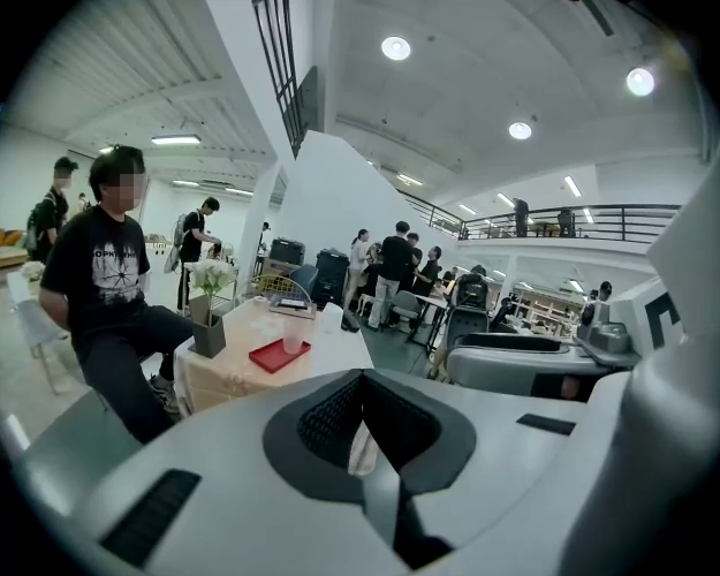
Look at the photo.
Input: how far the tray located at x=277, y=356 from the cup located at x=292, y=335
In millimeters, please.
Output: 81 millimeters
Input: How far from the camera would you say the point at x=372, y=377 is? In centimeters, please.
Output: About 9.3 centimeters from the camera.
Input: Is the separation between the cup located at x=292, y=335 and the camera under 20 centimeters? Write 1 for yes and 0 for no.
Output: 0
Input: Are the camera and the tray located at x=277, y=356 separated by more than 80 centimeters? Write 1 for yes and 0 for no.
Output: 0
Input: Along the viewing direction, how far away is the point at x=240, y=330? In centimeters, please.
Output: Looks like 56.4 centimeters.
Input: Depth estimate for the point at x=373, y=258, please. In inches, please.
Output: Its depth is about 121.9 inches.
